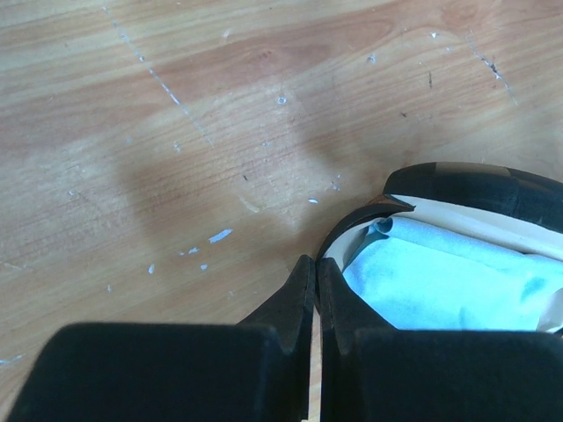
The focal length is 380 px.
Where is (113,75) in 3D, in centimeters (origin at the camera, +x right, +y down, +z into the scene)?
(-5.0, -4.1, 12.1)

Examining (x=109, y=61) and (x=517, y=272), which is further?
(x=517, y=272)

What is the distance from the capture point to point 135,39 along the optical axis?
0.120m

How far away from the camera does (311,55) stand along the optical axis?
0.136m

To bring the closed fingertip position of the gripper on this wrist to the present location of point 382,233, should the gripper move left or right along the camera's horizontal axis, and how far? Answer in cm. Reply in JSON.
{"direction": "right", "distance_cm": 2.7}

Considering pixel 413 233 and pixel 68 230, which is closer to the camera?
pixel 68 230

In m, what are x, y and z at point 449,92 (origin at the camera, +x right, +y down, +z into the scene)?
(0.072, -0.051, 0.156)

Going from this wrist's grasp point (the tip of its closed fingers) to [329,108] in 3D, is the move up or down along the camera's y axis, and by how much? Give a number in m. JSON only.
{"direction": "up", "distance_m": 0.059}

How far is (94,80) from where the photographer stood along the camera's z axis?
0.120m

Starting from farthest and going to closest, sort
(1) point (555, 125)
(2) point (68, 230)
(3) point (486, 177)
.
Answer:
1. (1) point (555, 125)
2. (2) point (68, 230)
3. (3) point (486, 177)

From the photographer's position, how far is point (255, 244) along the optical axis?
0.488 ft

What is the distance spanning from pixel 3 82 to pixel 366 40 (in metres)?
0.115

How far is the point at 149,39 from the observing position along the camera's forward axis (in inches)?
4.75

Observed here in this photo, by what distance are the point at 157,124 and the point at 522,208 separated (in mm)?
114

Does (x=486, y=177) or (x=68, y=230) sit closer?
(x=486, y=177)

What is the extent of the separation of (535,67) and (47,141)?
0.655ft

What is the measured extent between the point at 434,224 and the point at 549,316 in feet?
0.321

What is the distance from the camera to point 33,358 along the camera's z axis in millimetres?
136

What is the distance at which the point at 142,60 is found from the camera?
122 mm

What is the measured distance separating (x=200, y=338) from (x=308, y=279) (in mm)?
82

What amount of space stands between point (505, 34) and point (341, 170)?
96 mm

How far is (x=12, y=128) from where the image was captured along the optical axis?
0.385 feet

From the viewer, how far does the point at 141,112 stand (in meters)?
0.125

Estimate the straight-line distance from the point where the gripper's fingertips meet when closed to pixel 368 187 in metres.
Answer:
0.038

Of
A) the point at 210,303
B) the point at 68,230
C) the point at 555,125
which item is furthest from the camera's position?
the point at 555,125

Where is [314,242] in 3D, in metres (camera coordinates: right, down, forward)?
(0.014, 0.013, 0.156)

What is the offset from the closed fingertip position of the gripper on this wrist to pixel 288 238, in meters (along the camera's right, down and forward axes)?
(-0.012, -0.009, 0.004)
